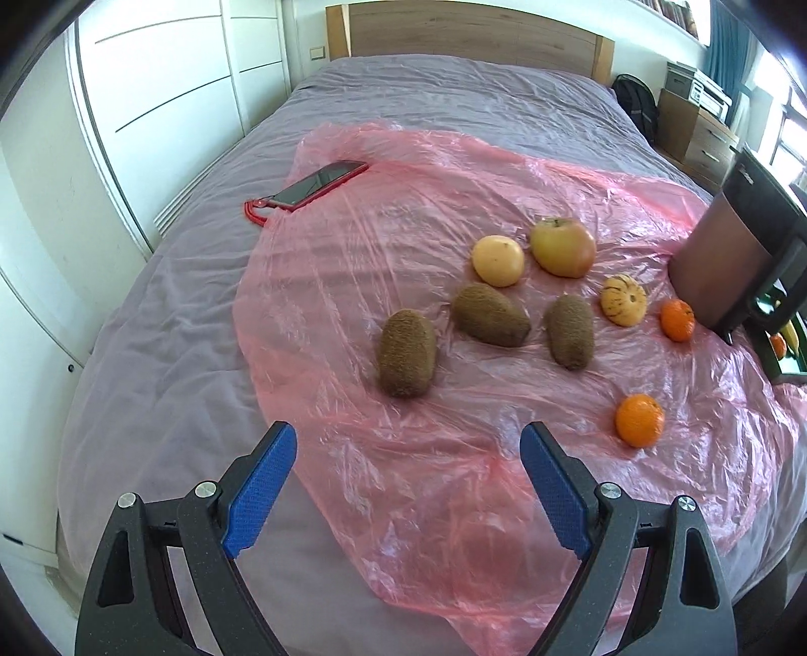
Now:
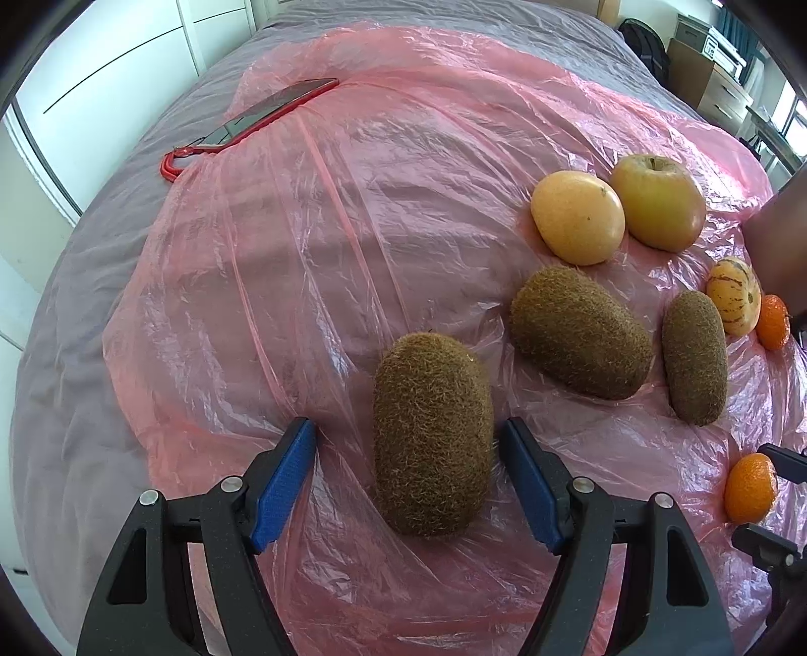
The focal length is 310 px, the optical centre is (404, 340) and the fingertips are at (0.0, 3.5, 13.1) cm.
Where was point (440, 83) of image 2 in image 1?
[432, 176]
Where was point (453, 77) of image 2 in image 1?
[440, 174]
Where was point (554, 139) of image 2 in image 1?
[496, 214]
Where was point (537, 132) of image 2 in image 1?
[485, 211]
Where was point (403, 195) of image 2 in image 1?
[404, 250]
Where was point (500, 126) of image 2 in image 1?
[462, 208]
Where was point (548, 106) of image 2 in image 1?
[496, 192]
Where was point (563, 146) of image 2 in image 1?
[502, 218]
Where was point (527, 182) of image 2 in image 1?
[473, 242]
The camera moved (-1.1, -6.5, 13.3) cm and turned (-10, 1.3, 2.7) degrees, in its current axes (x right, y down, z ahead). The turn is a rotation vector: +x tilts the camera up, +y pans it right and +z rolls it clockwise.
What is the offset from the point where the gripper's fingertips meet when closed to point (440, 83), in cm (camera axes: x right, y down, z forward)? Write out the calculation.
Same point in image 1: (432, 176)
Lens distortion: too large to triangulate
Depth ≈ 17.6 cm
Right of the camera ≈ 2.8 cm
Down from the camera ≈ -19.7 cm
From the fingertips = (right, down, depth) − fingertips = (2.8, -19.7, 17.6) − (0.0, 3.5, 13.1) = (2.8, -23.2, 4.5) cm
Would the fingertips close on that exact spot? no
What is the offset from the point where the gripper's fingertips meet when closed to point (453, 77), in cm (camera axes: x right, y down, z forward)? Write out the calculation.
Same point in image 1: (440, 174)
Lens distortion: too large to triangulate
Depth ≈ 17.1 cm
Right of the camera ≈ 3.7 cm
Down from the camera ≈ -20.1 cm
From the fingertips = (right, down, depth) − fingertips = (3.7, -20.1, 17.1) − (0.0, 3.5, 13.1) = (3.7, -23.6, 4.0) cm
Would the fingertips close on that exact spot? no
